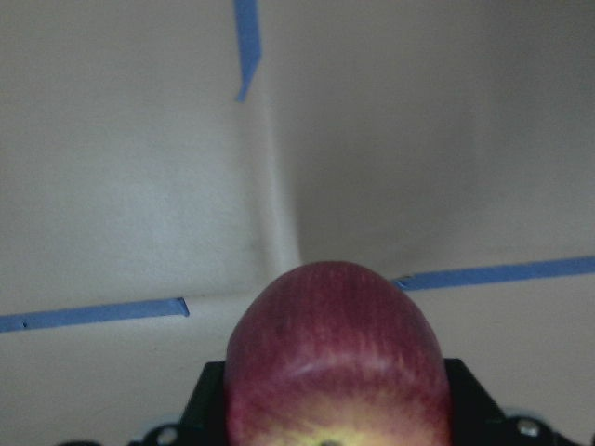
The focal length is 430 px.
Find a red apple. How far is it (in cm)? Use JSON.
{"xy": [336, 362], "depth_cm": 11.7}
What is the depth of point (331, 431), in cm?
11.5
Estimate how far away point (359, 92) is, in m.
0.193
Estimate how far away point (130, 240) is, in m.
0.215
